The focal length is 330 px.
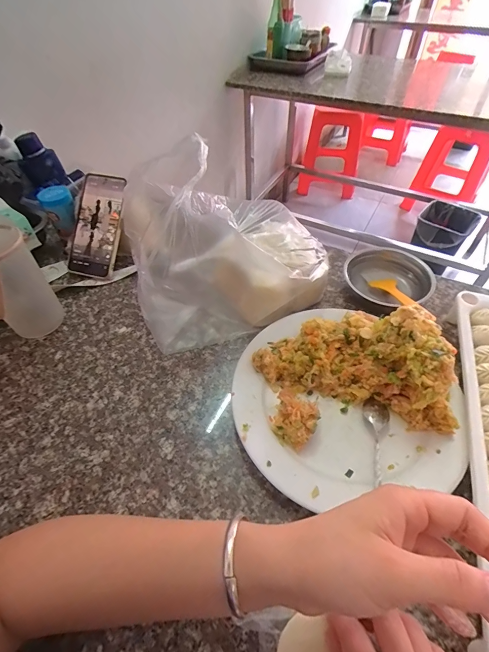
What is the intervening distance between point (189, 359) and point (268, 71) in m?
1.345

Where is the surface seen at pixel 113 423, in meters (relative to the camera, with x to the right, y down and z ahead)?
(-0.151, 0.113, 0.381)

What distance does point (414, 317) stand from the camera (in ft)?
1.094

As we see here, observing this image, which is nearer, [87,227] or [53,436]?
[53,436]

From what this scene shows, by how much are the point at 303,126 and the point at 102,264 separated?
2.033 meters

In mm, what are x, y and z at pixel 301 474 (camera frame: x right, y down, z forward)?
(56, 144, 321)

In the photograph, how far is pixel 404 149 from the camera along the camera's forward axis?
233.6cm

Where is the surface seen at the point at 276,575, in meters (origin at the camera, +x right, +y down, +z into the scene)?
(0.017, 0.136, 0.180)

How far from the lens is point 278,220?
460 millimetres

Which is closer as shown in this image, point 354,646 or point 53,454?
point 354,646

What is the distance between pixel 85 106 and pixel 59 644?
2.735 feet

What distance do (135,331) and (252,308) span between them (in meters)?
0.173

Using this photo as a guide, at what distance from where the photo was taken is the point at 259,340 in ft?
1.383

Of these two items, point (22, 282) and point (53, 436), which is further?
point (22, 282)

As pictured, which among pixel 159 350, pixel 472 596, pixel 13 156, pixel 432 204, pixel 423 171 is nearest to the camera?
pixel 472 596

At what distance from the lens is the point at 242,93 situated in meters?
1.268

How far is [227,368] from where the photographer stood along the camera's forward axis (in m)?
0.423

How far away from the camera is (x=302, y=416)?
0.339 meters

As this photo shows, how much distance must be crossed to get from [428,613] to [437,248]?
4.701 feet

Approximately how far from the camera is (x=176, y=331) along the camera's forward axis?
46.3 centimetres

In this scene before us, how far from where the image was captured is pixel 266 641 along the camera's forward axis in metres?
0.256

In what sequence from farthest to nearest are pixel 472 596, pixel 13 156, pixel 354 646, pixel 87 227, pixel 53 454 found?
pixel 13 156
pixel 87 227
pixel 53 454
pixel 354 646
pixel 472 596

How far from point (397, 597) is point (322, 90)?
1.428 m
